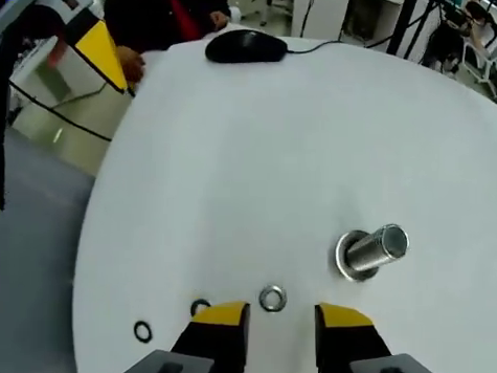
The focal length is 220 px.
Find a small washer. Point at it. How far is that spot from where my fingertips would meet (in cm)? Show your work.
Where the fingertips would meet: at (279, 310), depth ~ 12.5 cm
Small washer: at (266, 293), depth ~ 14.9 cm
Forward = object depth - fingertip depth = 14.9 - 12.5 = 2.4 cm
Right of the fingertips ~ -0.8 cm
Down from the fingertips ~ -0.2 cm
Straight-line distance = sqrt(forward**2 + right**2 + down**2) = sqrt(2.4**2 + (-0.8)**2 + (-0.2)**2) = 2.5 cm
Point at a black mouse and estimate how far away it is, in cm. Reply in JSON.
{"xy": [240, 46], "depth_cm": 22.3}
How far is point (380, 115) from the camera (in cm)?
21.2
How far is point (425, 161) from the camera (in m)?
0.192
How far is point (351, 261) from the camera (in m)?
0.136
